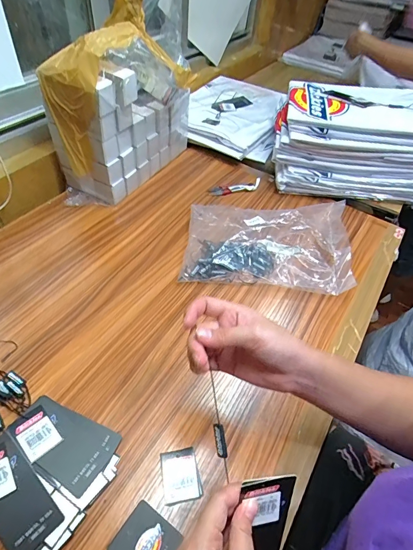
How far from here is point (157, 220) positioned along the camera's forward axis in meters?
0.650

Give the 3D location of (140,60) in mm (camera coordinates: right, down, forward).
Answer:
(-107, -349, 549)

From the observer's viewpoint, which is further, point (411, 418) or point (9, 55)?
point (9, 55)

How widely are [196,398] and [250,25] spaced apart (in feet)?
4.135

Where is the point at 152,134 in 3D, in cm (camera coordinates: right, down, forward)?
(-10.9, -28.4, 68.2)

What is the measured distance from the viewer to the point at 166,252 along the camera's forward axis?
594 mm

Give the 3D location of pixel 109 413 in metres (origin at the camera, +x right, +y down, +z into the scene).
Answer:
(-0.116, 0.165, 0.404)

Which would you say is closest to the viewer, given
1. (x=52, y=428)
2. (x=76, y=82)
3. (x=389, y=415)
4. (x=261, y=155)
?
(x=389, y=415)

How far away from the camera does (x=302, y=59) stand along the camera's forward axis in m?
1.381

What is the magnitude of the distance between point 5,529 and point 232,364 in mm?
263

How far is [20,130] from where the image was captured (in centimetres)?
62.6

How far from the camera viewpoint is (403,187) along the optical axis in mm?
691

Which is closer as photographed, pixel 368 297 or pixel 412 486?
pixel 412 486

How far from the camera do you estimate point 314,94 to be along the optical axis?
76.9cm

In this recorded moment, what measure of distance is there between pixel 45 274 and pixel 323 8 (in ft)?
5.294

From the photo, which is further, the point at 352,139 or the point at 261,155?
the point at 261,155

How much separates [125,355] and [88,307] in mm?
99

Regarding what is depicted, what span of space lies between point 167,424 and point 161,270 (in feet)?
0.808

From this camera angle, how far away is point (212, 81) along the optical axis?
100.7 centimetres

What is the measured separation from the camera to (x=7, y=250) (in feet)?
1.873

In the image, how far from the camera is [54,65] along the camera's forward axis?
521 mm

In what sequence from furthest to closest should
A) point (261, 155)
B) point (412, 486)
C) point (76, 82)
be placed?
point (261, 155) > point (76, 82) > point (412, 486)

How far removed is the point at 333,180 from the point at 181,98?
36.4 centimetres
